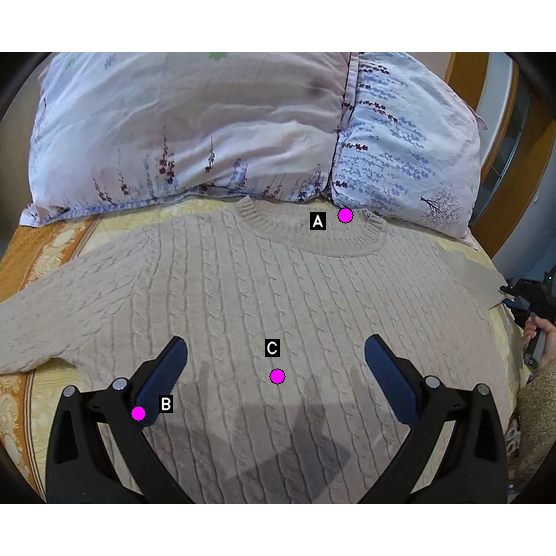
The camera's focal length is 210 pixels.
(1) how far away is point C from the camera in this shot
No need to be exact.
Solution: approx. 14cm
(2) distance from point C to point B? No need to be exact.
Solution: approx. 10cm
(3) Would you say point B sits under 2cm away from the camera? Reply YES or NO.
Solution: NO
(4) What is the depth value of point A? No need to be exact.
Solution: approx. 29cm
